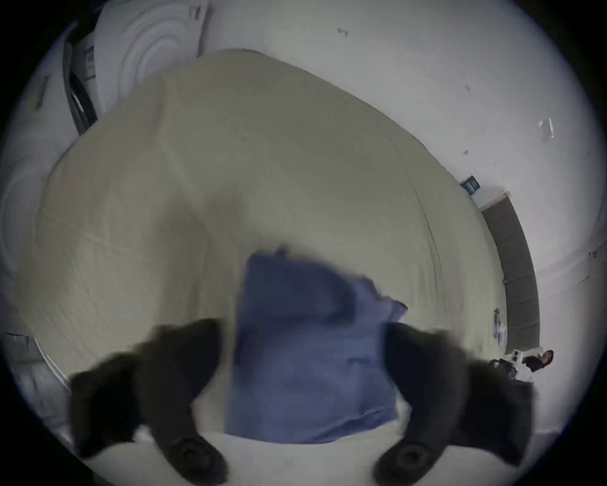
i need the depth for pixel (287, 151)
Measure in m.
Approximately 0.281m.
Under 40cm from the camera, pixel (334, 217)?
Yes
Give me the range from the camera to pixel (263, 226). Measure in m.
Estimated at 0.219m.
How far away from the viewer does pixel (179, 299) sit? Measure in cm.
Pixel (179, 299) sits about 15.5cm away.
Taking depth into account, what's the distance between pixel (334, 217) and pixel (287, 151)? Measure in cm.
They're about 14.1cm apart.
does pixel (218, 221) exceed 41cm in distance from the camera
No
